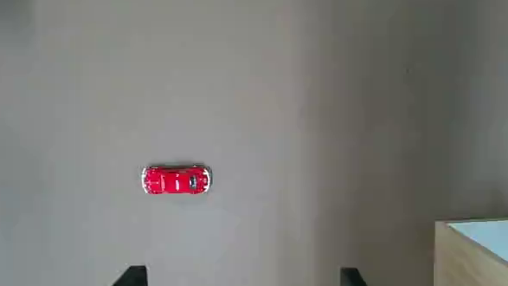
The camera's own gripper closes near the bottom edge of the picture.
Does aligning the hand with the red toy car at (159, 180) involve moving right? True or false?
False

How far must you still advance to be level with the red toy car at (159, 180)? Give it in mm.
Approx. 406mm

